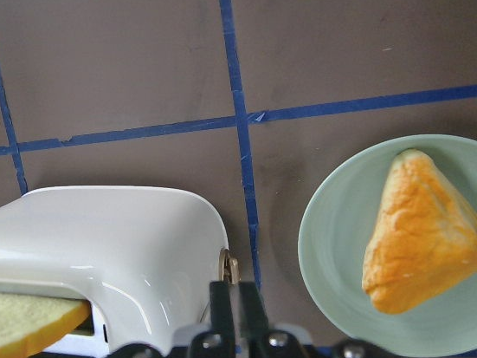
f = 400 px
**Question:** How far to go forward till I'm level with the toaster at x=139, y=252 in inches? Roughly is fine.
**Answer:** 4 inches.

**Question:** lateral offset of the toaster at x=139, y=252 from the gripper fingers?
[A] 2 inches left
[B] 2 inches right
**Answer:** A

